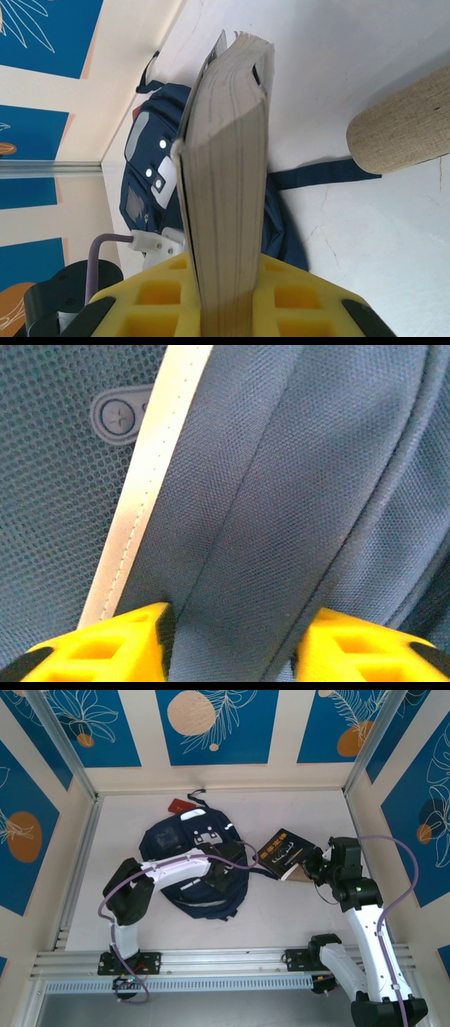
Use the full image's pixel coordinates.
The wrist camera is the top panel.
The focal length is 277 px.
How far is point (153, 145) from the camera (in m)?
0.50
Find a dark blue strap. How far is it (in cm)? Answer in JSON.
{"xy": [323, 172], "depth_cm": 31.0}
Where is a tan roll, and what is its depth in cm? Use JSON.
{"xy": [401, 130], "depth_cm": 22.5}
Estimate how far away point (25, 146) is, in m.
0.79
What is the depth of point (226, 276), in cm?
6.2
